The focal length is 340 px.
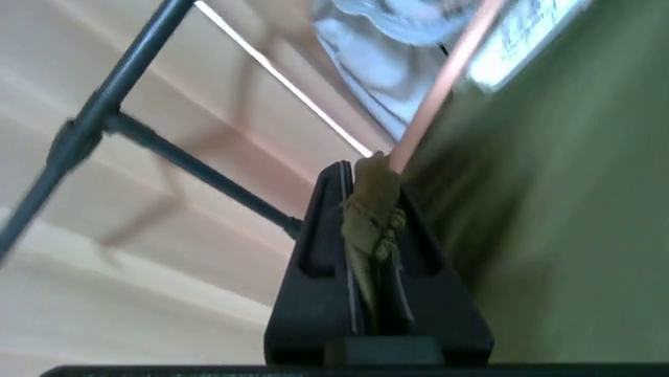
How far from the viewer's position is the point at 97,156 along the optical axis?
0.542 meters

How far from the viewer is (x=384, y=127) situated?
65.9 cm

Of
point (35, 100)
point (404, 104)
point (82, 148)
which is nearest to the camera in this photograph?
point (82, 148)

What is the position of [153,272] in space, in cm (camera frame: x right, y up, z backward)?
(-31.9, -15.1, -60.6)

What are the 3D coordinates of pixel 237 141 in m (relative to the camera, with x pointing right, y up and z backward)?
(-0.169, 0.085, -0.616)

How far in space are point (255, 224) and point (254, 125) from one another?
22.1cm

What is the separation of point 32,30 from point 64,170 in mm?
226

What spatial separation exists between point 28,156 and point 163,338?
41.8cm

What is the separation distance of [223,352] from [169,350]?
0.397 feet

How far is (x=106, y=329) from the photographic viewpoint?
62.3 cm

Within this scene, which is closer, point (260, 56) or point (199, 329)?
point (260, 56)

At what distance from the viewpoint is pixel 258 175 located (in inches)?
25.20

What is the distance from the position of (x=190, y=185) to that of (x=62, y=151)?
278 mm

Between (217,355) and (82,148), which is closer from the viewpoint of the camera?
(82,148)

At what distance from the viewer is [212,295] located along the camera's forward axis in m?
0.680

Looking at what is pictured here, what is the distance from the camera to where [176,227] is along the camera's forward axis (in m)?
0.619

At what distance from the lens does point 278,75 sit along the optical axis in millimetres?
552

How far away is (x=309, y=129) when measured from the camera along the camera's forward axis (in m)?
0.624

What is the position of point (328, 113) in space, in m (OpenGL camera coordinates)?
(-0.004, 0.135, -0.610)

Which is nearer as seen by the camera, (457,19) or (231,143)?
(457,19)

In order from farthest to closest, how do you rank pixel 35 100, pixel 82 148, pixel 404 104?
pixel 404 104 > pixel 35 100 > pixel 82 148

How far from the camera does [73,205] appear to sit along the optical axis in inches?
20.25

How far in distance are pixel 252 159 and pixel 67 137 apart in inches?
12.47
